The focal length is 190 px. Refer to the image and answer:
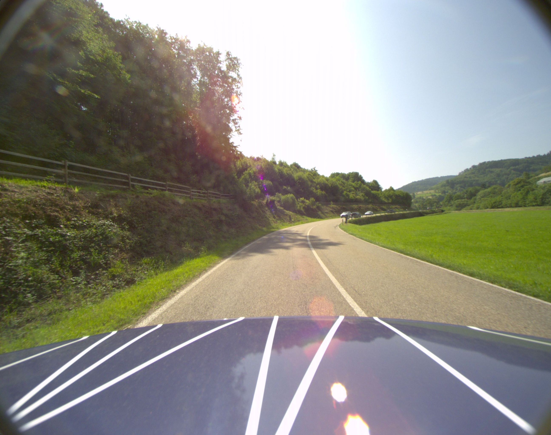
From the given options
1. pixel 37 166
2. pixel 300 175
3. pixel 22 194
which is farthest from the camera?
pixel 300 175

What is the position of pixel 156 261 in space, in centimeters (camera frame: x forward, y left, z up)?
(727, 451, -157)

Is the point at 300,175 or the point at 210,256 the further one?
the point at 300,175

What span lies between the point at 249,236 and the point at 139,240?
9.35 m

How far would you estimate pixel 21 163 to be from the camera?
925 cm

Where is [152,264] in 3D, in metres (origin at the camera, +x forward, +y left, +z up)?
(6.93, 4.45, -1.62)

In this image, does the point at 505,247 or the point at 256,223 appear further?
the point at 256,223

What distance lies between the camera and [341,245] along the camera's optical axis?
34.0 ft

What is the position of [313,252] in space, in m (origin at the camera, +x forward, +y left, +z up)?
(8.63, -1.64, -1.46)

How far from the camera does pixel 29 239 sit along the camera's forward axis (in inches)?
190

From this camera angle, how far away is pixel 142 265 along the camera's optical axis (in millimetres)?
6709

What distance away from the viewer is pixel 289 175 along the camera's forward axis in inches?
2645

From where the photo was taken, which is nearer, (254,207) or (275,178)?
(254,207)

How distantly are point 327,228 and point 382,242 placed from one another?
9.97 m

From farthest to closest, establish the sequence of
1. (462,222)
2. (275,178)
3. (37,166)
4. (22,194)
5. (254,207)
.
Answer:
(275,178)
(462,222)
(254,207)
(37,166)
(22,194)

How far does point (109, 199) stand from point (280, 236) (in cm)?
1104

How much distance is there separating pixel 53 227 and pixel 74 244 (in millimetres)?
689

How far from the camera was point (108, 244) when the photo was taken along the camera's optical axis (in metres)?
6.53

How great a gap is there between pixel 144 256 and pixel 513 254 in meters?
20.0

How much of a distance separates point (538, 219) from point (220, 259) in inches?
1835

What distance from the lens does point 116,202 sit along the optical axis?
8.65m

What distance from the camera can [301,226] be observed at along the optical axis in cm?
2651

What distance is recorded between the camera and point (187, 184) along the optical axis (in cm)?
2257
